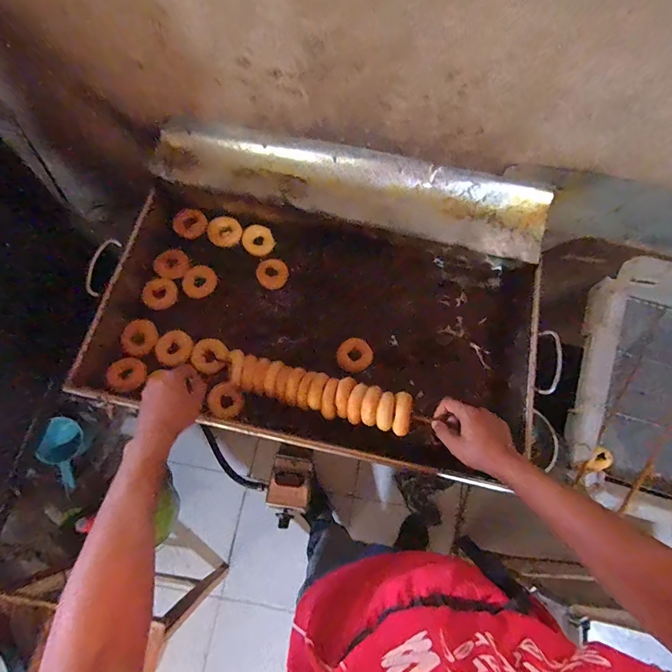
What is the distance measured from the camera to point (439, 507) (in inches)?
55.50

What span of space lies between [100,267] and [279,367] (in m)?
0.40

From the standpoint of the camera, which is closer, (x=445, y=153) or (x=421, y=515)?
(x=445, y=153)

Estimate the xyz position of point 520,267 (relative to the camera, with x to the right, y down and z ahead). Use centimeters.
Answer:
(38.3, -14.2, 80.4)

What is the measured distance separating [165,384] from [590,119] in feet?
2.62

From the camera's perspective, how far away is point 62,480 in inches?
44.44

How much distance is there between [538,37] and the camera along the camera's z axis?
1.721 ft

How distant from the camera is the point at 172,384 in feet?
1.85

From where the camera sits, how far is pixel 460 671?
0.29 metres

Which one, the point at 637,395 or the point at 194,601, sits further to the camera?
the point at 194,601

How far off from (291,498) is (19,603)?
636 millimetres

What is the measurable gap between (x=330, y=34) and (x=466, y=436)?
63.9cm

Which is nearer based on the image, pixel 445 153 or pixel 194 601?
pixel 445 153

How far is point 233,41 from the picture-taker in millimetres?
613

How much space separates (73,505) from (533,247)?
141.4 centimetres

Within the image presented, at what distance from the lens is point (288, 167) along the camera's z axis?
809mm

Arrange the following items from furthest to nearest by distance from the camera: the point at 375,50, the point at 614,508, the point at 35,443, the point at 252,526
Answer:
the point at 252,526 → the point at 35,443 → the point at 614,508 → the point at 375,50

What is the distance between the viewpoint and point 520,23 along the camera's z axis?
51.1 cm

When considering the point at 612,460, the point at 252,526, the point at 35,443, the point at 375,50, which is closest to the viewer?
the point at 375,50

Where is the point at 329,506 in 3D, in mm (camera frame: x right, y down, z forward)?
(-23, 631, 1427)

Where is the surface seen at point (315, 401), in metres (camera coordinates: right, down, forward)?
(-0.037, 0.119, 0.698)

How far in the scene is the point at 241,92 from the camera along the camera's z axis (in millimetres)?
699

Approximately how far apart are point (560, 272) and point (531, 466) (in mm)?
674
